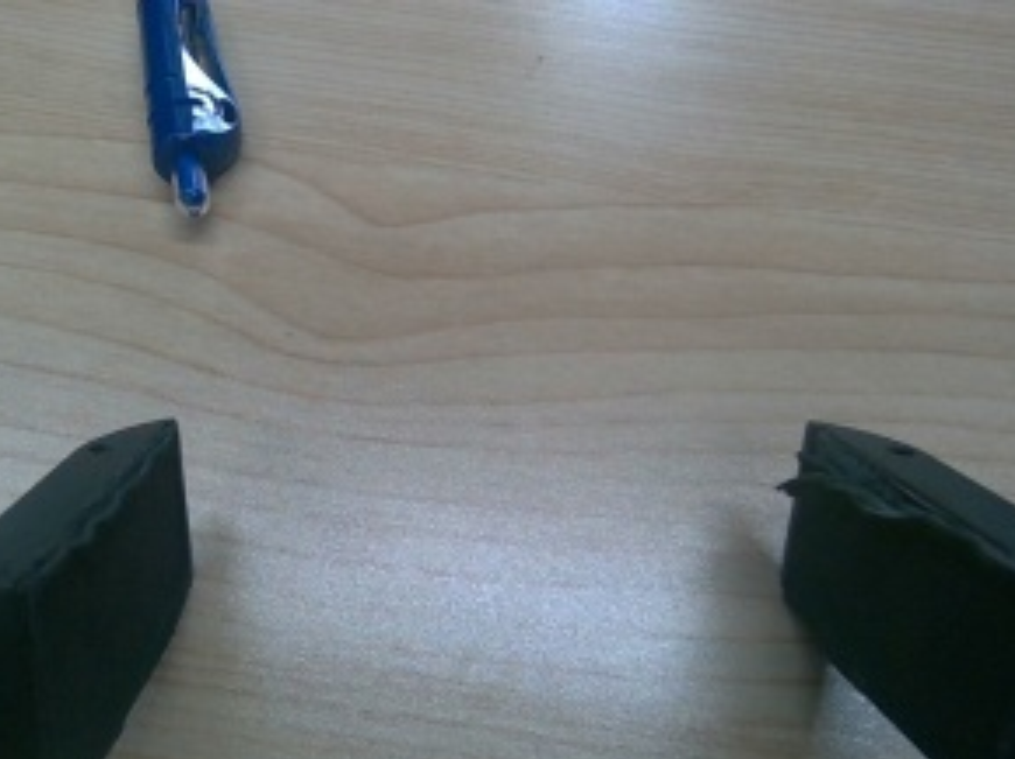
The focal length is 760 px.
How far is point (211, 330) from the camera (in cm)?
12.2
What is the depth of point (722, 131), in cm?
14.3
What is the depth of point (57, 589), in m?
0.063
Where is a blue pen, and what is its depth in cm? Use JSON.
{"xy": [190, 96], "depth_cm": 13.7}
